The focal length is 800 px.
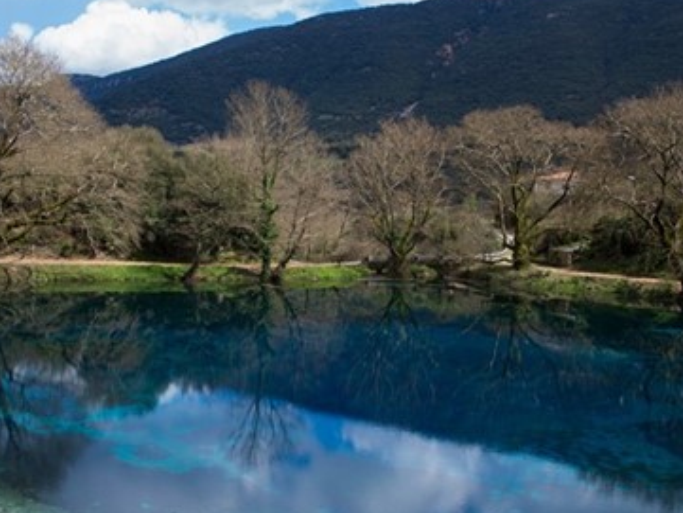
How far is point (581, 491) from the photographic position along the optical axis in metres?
14.7

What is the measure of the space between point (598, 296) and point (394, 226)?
13186mm

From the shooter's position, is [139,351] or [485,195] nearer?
[139,351]

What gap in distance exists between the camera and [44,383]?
21.1m

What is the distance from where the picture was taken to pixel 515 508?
44.7 ft

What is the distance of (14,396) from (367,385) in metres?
9.59

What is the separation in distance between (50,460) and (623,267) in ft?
116

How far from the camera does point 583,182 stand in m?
46.3

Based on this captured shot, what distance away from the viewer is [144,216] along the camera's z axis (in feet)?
144

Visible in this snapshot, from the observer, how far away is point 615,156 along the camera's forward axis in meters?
44.4

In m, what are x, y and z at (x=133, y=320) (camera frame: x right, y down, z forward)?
(-8.22, 2.54, 31.08)

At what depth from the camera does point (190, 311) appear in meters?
33.7

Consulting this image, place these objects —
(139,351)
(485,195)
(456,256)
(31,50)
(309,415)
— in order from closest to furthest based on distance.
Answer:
1. (309,415)
2. (139,351)
3. (31,50)
4. (456,256)
5. (485,195)

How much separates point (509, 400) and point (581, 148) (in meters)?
25.8

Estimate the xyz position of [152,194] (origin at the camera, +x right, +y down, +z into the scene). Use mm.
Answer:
(-10624, -3499, 44303)

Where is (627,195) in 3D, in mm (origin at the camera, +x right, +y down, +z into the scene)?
(14576, -3094, 41781)

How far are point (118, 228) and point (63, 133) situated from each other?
5.45 metres

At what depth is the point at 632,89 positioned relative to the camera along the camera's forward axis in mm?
80615

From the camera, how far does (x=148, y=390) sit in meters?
21.1

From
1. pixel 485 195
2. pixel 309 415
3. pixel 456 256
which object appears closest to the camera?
pixel 309 415

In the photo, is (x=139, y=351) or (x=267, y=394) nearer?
(x=267, y=394)

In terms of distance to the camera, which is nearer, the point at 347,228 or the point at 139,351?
the point at 139,351

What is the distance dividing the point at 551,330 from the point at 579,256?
52.0 ft
